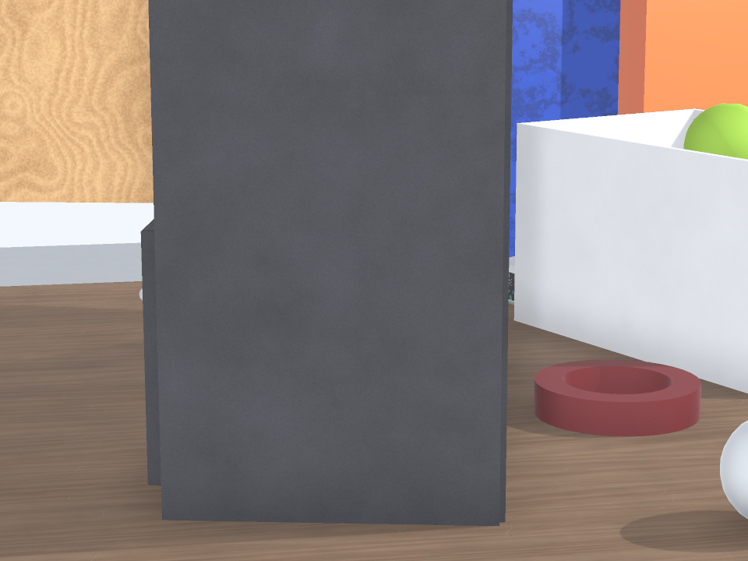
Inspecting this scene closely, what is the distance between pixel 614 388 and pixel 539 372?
0.061 m

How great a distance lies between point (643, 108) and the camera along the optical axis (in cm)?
316.1

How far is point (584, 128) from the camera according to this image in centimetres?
155.1

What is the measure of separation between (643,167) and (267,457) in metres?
0.480

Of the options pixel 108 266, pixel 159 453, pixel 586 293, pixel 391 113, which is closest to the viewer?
pixel 391 113

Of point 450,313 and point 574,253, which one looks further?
point 574,253

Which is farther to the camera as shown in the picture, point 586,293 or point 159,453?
point 586,293

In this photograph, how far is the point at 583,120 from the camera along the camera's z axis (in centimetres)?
154.9

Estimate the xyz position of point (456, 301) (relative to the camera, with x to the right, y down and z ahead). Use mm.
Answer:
(46, 12, 1013)

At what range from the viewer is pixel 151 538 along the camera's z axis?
1.019 metres

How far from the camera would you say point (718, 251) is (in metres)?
1.328

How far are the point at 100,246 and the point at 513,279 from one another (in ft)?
14.176

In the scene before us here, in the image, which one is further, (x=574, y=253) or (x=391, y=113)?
(x=574, y=253)

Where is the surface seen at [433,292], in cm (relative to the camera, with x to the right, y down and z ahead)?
(3.3, 0.7, 101.3)

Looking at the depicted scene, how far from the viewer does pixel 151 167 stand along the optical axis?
1.030 m

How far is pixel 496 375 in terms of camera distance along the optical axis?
102.1cm

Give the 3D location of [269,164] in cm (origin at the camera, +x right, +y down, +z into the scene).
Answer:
(-5.8, -6.5, 100.3)

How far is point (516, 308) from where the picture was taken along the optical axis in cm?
154.7

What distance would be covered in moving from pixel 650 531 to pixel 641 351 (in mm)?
397

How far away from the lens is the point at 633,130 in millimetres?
1581

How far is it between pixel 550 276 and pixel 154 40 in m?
0.589

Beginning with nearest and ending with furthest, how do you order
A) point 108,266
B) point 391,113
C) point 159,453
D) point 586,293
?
point 391,113
point 159,453
point 586,293
point 108,266

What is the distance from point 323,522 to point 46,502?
171 millimetres
